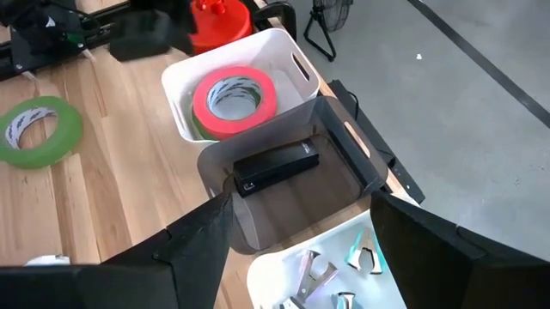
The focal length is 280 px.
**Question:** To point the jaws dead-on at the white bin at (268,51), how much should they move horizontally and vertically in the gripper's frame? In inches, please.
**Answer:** 1.2 in to the left; 2.1 in up.

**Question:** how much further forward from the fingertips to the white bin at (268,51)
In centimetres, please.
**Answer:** 38.1 cm.

